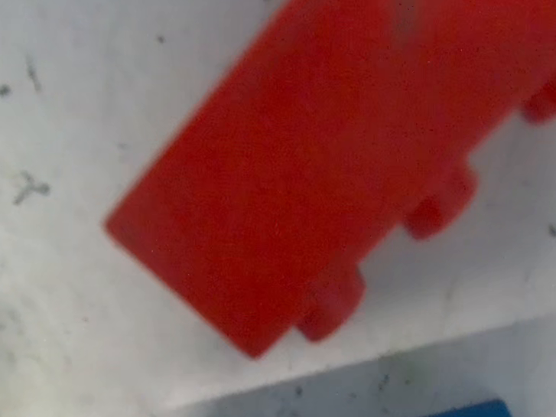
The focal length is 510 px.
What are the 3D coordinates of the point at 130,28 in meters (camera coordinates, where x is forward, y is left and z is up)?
(0.079, 0.019, 0.022)

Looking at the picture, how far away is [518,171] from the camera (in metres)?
0.08

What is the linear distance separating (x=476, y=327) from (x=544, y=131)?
0.03 metres

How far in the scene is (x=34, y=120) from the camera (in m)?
0.08

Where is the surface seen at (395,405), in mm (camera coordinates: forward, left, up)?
(89, -22, -34)

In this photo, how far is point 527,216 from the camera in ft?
0.26

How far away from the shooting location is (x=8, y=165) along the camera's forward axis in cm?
8.5

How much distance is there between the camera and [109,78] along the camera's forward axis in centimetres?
8.1

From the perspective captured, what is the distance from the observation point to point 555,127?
7.5 cm

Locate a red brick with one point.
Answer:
(402,86)

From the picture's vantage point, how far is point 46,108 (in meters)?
0.08

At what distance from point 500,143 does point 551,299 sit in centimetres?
2.7

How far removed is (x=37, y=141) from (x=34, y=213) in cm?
1.0

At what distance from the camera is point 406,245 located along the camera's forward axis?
0.08 metres

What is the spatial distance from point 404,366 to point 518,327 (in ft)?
0.07
